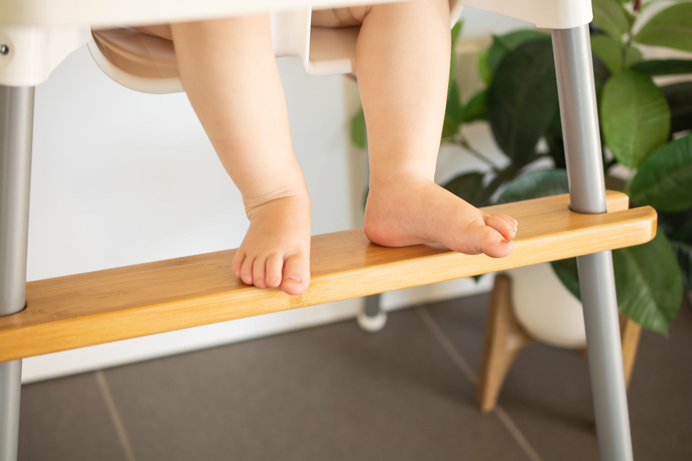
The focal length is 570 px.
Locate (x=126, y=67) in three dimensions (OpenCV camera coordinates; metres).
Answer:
(-0.22, -0.16, 0.56)

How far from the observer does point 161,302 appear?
44 centimetres

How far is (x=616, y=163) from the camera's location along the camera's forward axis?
1008 mm

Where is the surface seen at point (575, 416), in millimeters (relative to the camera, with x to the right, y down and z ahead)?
(412, 335, 1027)

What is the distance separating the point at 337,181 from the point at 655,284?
60 centimetres

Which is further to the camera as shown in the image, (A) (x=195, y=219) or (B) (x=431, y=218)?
(A) (x=195, y=219)

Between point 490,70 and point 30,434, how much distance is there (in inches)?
41.1

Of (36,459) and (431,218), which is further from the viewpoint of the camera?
(36,459)

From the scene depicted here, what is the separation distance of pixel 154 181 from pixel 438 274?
26.6 inches

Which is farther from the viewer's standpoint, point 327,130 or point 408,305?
point 408,305

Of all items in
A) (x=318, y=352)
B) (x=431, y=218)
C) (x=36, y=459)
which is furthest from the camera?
(x=318, y=352)

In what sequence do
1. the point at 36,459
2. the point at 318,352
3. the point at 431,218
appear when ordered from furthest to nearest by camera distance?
the point at 318,352
the point at 36,459
the point at 431,218

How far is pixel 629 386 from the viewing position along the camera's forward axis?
1.09 m

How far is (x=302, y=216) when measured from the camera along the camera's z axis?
1.80 feet

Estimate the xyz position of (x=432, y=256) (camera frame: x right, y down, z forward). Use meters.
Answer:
(0.08, 0.02, 0.51)

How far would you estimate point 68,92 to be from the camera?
0.92m

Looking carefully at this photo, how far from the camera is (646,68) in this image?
0.89m

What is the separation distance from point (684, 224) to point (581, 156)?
1.43 ft

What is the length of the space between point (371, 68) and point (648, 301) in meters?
0.50

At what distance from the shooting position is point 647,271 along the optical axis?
2.56ft

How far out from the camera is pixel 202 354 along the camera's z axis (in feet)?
3.83

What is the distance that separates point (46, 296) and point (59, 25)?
0.23 m

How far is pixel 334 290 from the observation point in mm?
482
